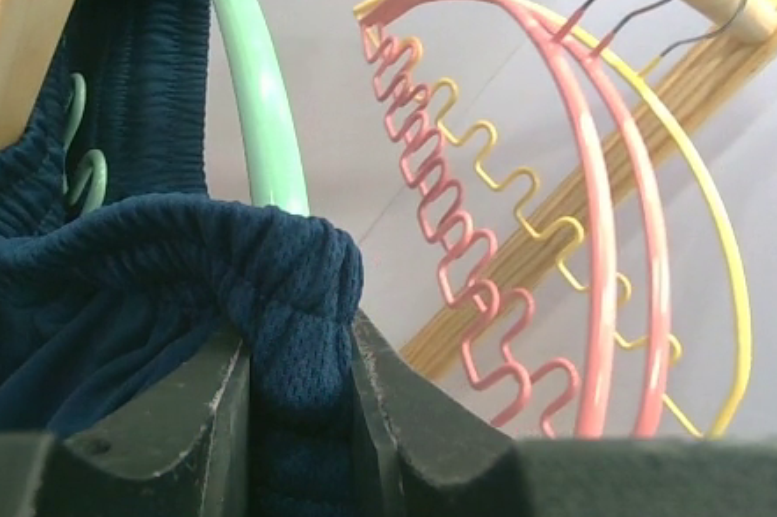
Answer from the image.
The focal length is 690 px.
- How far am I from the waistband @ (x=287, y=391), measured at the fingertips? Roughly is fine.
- Around 4 cm
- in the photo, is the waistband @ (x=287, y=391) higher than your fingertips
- No
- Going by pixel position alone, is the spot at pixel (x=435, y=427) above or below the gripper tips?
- Below
